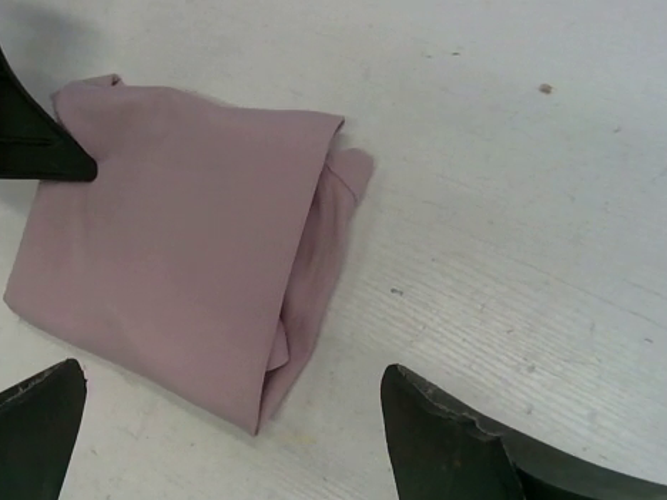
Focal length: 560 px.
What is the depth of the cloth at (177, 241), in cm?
37.7
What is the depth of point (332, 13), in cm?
35.9
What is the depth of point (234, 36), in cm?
38.0
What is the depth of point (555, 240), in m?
0.303
